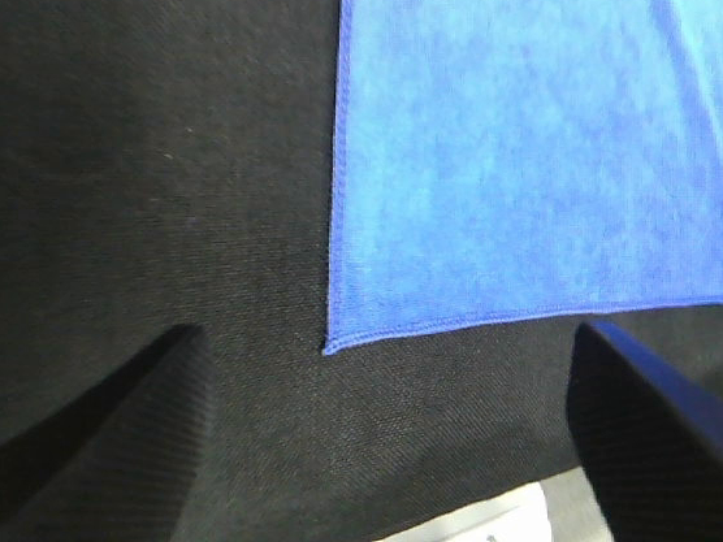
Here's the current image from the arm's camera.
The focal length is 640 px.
Is the towel near (555,122) right of the gripper or left of it? Return JSON.
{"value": "right"}
What's the camera depth reading for the towel near (555,122), in inches? Return JSON.
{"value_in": 12.9}
